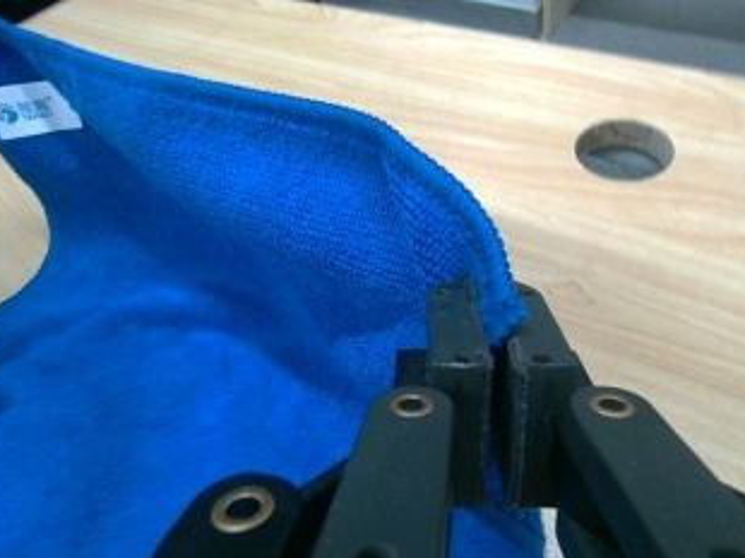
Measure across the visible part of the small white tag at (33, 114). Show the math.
Actual size ≈ 2.1 cm
Edge pixels: (28, 82), (37, 134)
Apparent size = √((37 − 28)² + (134 − 82)²) = 53 px
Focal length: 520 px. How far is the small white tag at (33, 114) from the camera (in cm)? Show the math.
Depth = focal length × actual size / apparent size = 520 × 2.1 / 53 = 20.6 cm
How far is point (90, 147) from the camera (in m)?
0.215
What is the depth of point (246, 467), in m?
0.194
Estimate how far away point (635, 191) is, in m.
0.255
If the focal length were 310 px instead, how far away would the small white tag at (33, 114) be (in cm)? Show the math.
Depth = focal length × actual size / apparent size = 310 × 2.1 / 53 = 12.3 cm
